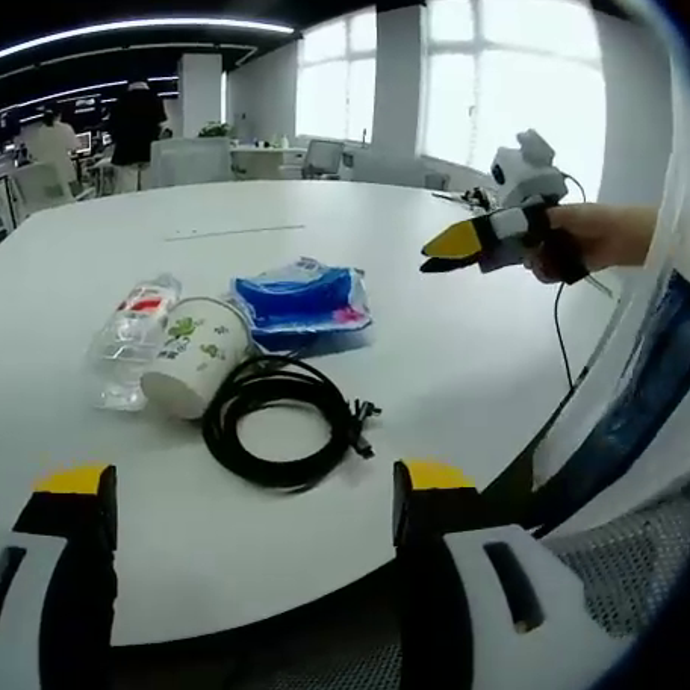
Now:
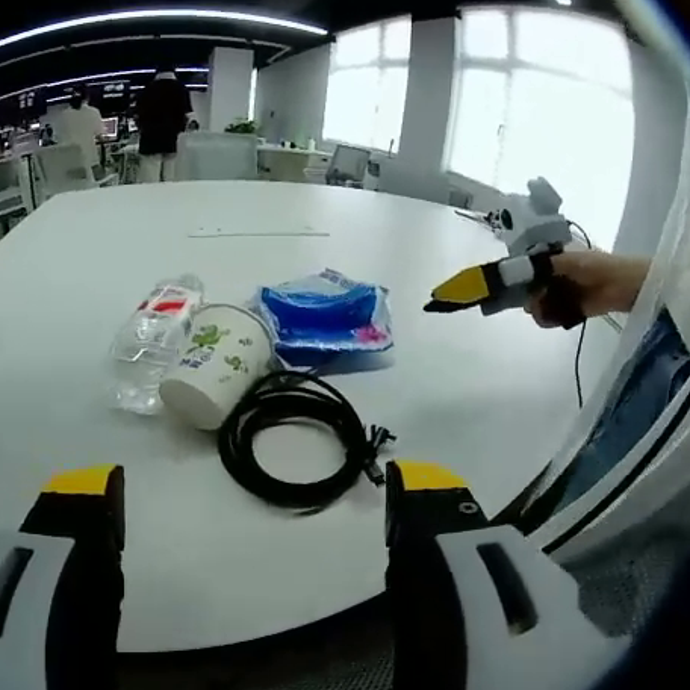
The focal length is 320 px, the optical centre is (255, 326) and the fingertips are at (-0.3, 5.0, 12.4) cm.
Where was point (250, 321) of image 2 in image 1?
[225, 311]
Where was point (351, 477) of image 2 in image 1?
[339, 453]
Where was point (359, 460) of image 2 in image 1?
[344, 434]
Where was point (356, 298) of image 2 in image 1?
[331, 281]
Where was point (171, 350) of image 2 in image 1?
[151, 347]
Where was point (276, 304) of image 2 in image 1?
[251, 294]
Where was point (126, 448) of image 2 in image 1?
[113, 444]
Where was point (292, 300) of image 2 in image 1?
[267, 289]
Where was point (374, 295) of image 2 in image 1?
[349, 277]
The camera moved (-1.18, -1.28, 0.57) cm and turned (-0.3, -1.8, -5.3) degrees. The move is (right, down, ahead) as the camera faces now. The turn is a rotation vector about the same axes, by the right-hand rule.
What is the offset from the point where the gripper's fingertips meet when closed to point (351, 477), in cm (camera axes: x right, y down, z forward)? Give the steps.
In image 1: (339, 453)
Lens distortion: too large to triangulate
Estimated depth ≈ 19.9 cm
Right of the camera ≈ 6.7 cm
Down from the camera ≈ 10.5 cm
Offset = (right, down, depth) − fingertips = (6.7, 10.5, 19.9) − (-0.3, 5.0, 12.4) = (7.0, 5.5, 7.5) cm
Between the fingers? no
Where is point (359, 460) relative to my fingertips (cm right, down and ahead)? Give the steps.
In image 1: (344, 434)
Lens distortion: too large to triangulate
Estimated depth ≈ 20.7 cm
Right of the camera ≈ 7.5 cm
Down from the camera ≈ 9.6 cm
Offset = (right, down, depth) − fingertips = (7.5, 9.6, 20.7) − (-0.3, 5.0, 12.4) = (7.8, 4.6, 8.3) cm
Between the fingers? no
